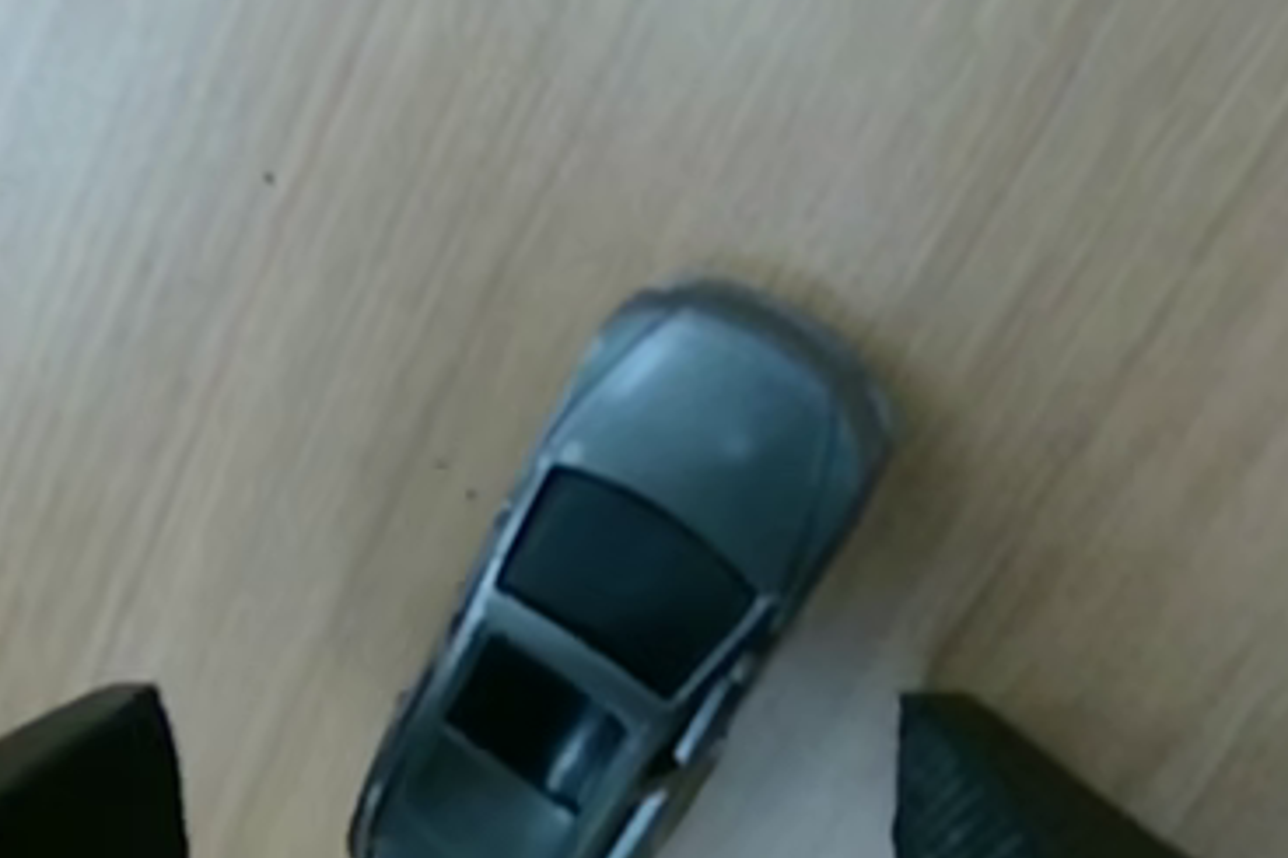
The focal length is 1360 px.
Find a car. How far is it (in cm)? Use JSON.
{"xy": [715, 443], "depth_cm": 9.5}
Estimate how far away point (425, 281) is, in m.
0.113
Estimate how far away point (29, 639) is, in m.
0.138
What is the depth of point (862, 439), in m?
0.097
